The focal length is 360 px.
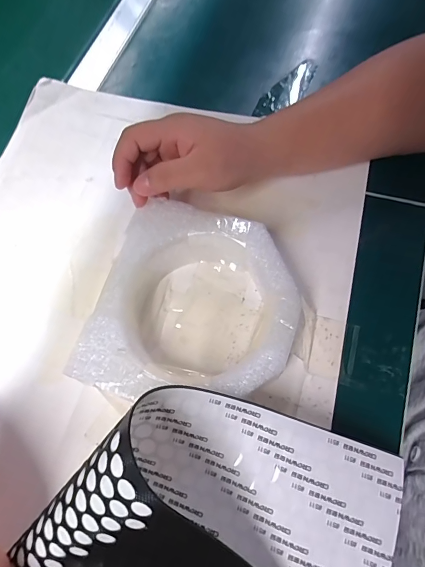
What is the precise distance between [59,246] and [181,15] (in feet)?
1.03

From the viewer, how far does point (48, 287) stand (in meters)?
0.30

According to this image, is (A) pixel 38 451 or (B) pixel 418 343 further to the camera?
(B) pixel 418 343

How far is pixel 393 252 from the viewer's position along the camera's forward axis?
0.29 m

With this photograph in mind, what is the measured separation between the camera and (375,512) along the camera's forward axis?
21.0 cm

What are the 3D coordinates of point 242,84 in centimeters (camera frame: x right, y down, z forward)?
(3.0, -20.5, 37.3)

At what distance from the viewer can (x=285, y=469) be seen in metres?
0.21

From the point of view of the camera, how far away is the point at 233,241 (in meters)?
0.27

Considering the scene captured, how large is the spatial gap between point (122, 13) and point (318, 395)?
477 millimetres

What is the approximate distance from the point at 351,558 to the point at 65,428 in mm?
198

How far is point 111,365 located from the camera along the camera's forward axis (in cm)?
23.4

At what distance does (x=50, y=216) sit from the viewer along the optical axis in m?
0.33

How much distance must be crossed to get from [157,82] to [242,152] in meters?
0.19

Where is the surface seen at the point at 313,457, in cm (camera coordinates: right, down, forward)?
(6.0, 10.3, 21.4)

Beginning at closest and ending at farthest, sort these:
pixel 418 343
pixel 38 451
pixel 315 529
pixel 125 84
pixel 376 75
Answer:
pixel 315 529 < pixel 38 451 < pixel 376 75 < pixel 418 343 < pixel 125 84

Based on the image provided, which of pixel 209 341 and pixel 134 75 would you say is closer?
pixel 209 341

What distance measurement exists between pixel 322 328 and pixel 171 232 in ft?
0.44

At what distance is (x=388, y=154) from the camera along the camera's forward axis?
1.028 feet

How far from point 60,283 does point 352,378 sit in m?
0.24

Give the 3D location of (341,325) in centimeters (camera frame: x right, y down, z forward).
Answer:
(9.7, 3.2, 27.1)

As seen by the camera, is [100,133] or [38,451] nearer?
[38,451]

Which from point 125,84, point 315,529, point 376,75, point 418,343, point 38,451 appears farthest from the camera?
point 125,84

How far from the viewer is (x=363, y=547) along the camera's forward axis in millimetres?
206
